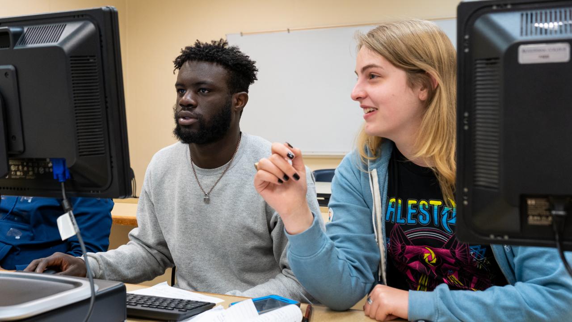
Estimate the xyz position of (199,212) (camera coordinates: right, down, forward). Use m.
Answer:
(-0.26, 0.16, 1.49)

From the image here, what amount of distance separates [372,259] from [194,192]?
593mm

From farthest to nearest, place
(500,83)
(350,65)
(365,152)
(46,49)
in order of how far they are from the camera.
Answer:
(350,65), (365,152), (46,49), (500,83)

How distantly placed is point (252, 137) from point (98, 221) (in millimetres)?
604

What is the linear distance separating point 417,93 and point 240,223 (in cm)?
62

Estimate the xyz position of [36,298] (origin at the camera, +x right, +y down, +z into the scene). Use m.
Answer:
(-0.40, 0.22, 0.79)

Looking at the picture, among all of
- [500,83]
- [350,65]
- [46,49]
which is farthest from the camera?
[350,65]

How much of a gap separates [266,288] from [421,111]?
1.98ft

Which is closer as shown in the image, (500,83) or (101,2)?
(500,83)

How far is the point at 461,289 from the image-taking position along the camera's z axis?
44.6 inches

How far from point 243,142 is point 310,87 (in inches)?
110

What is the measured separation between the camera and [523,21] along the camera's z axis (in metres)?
0.67

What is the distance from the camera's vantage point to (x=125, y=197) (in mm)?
874

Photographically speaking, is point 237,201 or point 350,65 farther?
point 350,65

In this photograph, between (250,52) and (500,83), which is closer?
(500,83)

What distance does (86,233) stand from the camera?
1651 millimetres

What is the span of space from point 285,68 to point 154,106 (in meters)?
1.45

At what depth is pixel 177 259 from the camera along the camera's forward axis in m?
1.51

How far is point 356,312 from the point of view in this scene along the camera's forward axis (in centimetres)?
110

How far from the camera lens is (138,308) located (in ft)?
3.31

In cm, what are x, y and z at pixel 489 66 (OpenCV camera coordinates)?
(28, -13, 69)

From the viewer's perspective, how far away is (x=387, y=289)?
1.03 m

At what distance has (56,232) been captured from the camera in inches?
66.1
